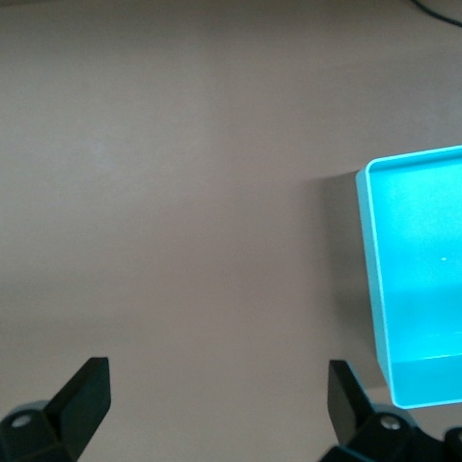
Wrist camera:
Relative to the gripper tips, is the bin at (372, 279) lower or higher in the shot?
Higher
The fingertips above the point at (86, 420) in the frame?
Yes
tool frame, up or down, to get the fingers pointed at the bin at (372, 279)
Down
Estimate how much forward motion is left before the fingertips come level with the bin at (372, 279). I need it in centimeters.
~34.4 centimeters
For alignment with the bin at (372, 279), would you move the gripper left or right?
Right
